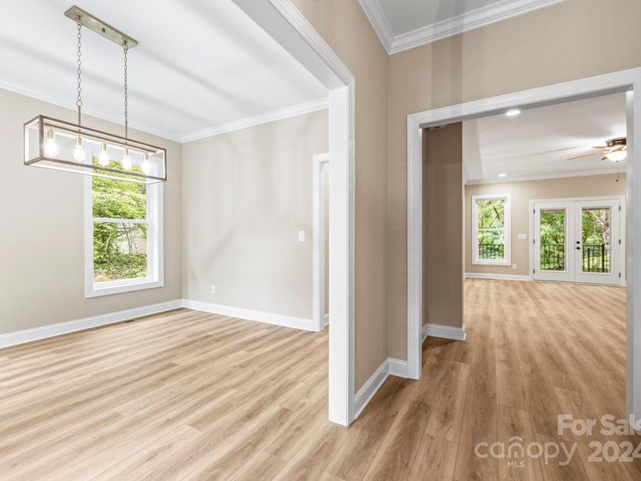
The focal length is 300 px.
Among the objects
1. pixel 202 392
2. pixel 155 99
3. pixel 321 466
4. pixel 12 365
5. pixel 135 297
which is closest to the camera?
pixel 321 466

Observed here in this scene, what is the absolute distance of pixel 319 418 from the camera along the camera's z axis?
1.98 meters

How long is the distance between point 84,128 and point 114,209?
7.80 feet

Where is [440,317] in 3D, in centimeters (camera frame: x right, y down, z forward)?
(141, 92, 364)

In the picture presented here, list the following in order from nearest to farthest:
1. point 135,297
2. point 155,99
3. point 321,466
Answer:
point 321,466 → point 155,99 → point 135,297

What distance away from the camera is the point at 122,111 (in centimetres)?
395

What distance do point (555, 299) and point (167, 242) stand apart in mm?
6876

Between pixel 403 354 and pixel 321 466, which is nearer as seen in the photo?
pixel 321 466

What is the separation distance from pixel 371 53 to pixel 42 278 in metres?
4.17

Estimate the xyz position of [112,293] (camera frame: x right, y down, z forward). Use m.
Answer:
(-2.82, 0.72, 4.05)

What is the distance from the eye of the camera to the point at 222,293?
14.9ft

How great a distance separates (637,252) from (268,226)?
348cm

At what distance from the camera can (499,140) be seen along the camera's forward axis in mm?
5166

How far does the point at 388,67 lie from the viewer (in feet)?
8.77

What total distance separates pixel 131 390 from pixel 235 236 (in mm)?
2456

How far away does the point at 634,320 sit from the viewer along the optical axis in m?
1.85

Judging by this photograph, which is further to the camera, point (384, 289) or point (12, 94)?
point (12, 94)

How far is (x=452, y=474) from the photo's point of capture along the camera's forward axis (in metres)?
1.52

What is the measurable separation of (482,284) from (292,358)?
20.1 ft

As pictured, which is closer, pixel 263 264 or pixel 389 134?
pixel 389 134

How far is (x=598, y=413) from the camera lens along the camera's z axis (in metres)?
2.04

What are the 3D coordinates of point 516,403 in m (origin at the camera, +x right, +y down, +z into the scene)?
(1.36, 1.14, 2.15)

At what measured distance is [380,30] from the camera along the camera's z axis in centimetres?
241
